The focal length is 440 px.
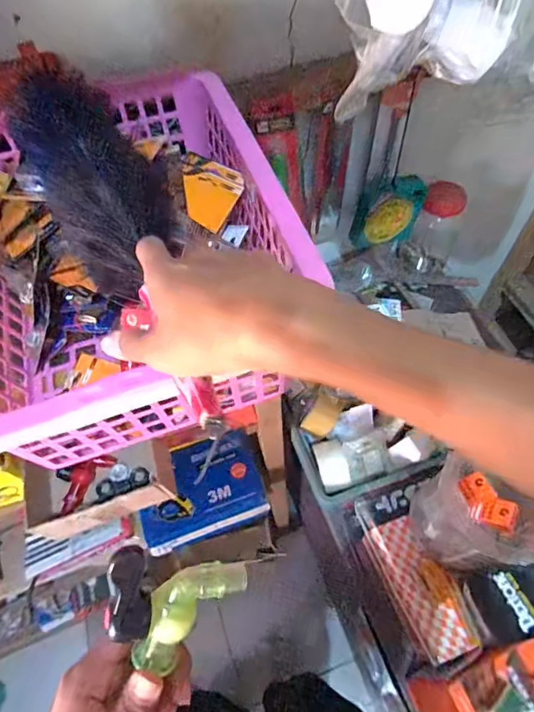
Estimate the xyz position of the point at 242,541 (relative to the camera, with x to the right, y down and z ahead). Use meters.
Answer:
(-0.072, 0.548, 1.303)

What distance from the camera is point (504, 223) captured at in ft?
3.863

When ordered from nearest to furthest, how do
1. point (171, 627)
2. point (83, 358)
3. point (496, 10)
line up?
1. point (171, 627)
2. point (496, 10)
3. point (83, 358)

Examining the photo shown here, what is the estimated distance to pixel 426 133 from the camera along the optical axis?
831 mm

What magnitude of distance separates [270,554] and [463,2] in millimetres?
1314

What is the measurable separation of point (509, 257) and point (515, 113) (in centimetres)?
48.8

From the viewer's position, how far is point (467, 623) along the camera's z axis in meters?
0.616

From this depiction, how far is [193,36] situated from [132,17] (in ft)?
0.252

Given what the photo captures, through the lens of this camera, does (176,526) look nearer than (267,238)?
No

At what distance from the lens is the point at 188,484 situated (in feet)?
2.774

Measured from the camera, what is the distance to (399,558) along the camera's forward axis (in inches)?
26.26

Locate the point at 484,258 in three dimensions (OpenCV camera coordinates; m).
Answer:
(0.628, -0.280, 1.274)

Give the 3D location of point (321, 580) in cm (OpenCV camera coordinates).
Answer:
(16.2, 66.7, 130.9)

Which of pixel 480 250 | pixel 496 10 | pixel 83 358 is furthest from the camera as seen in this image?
pixel 480 250

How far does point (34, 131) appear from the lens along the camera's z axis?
42.8cm

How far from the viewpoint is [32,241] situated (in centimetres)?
45.6

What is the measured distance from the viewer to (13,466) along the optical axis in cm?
57.7

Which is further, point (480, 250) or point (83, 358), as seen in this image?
point (480, 250)

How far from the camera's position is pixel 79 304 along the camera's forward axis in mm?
463

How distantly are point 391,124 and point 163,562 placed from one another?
1220 millimetres

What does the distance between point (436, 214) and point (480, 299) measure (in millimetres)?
604

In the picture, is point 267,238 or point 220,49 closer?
point 267,238

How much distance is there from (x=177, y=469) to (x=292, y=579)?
694mm
